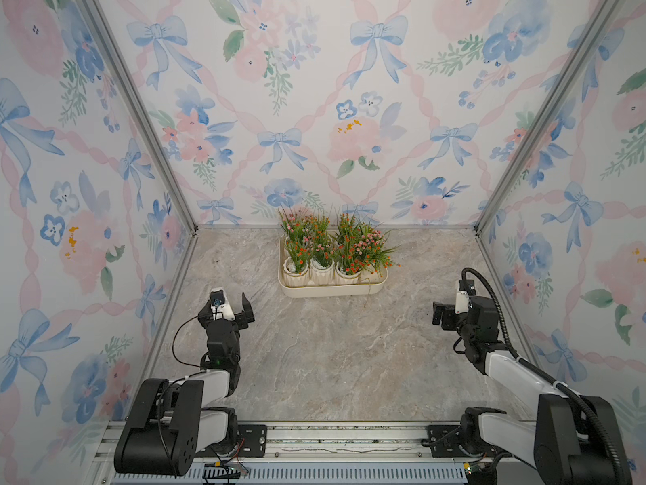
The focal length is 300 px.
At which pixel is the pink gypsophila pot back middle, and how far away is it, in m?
(323, 263), 1.031 m
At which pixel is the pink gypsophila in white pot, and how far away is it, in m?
(295, 226), 1.001 m
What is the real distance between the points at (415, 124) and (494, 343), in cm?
67.9
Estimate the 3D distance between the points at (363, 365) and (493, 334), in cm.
35.9
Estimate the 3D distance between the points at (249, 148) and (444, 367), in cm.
92.1
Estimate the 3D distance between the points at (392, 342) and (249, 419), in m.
0.46
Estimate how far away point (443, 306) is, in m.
0.83
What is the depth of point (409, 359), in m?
0.89
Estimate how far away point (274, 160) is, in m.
1.04
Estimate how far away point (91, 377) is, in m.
0.72
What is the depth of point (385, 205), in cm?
120.3
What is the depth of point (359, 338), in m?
0.93
